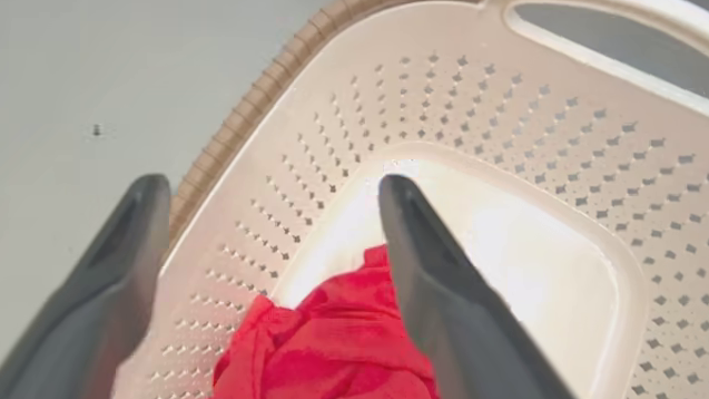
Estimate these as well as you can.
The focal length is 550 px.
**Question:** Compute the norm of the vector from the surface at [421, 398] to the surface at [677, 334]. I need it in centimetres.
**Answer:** approximately 13.0 cm

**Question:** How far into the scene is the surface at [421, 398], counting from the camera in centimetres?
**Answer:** approximately 26.7 cm

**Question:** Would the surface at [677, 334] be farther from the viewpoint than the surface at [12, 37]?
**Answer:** no

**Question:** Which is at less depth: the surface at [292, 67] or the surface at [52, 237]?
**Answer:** the surface at [292, 67]

